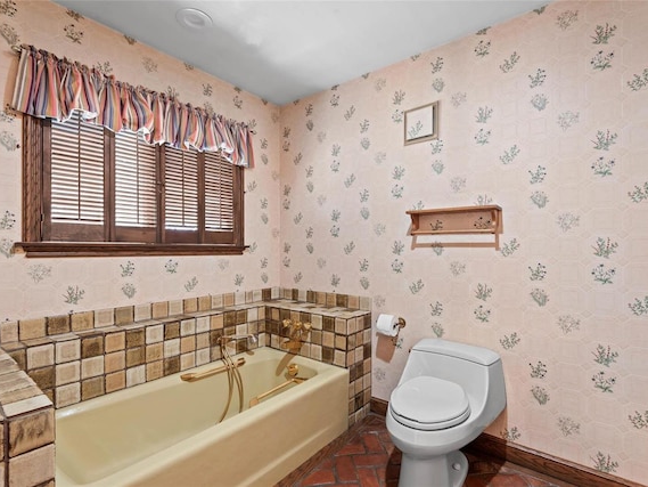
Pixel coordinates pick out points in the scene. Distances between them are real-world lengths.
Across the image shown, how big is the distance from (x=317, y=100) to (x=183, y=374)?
7.29ft

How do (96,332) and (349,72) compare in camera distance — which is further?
(349,72)

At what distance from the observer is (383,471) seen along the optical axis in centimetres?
192

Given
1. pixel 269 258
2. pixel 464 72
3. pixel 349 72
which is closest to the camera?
pixel 464 72

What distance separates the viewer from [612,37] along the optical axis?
67.0 inches

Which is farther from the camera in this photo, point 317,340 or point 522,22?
point 317,340

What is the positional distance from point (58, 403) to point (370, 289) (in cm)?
188

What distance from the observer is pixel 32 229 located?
1.75 m

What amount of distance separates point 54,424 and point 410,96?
243 centimetres

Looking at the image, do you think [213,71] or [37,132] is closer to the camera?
[37,132]

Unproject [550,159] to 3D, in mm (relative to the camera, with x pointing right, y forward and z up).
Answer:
(1189, 1855, 442)

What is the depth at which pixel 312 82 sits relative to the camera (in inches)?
105

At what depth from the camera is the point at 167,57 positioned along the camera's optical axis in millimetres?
2315

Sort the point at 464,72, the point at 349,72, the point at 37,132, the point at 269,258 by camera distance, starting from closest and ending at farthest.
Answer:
the point at 37,132 → the point at 464,72 → the point at 349,72 → the point at 269,258

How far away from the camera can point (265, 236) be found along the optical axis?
2.98 metres

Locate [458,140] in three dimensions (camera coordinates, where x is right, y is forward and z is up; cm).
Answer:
(82, 216, 63)

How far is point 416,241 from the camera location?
7.61 ft

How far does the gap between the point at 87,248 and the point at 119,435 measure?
3.30 feet

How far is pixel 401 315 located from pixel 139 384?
1.65 m

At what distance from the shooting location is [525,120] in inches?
76.0

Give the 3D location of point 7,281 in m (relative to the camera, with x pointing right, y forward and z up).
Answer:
(-1.53, 1.70, -0.18)

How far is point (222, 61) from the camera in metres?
2.38

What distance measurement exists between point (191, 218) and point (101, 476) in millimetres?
1513
